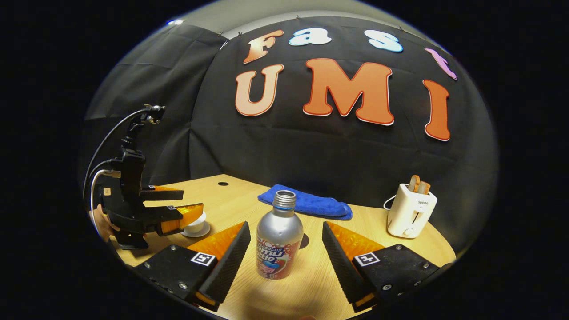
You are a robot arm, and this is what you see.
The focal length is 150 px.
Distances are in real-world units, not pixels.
Prompt: The point at <328, 176> and the point at <222, 83>: distance? Round it.
Response: ~32 in.

Prompt: The point at <344, 172> and the point at <205, 102>: distance? Round it.
Response: ~35 in.

Prompt: The point at <187, 200> and the point at <279, 128>: distance? Round it.
Response: ~18 in.

Prompt: closest to cam between the point at <205, 102> and the point at <344, 172>?
Response: The point at <344, 172>.

